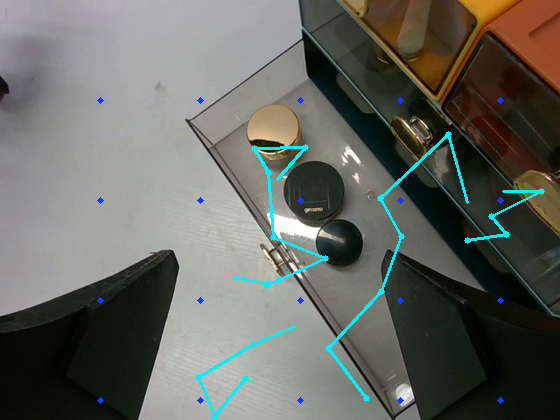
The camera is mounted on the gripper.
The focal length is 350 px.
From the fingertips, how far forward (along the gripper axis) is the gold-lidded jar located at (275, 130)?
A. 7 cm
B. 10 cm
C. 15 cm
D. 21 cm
D
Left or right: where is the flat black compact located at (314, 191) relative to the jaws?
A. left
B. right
B
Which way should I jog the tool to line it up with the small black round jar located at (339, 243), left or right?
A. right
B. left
A
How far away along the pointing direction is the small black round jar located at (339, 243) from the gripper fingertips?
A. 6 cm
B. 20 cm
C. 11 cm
C
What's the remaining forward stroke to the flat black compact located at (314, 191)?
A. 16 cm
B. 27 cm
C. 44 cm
A
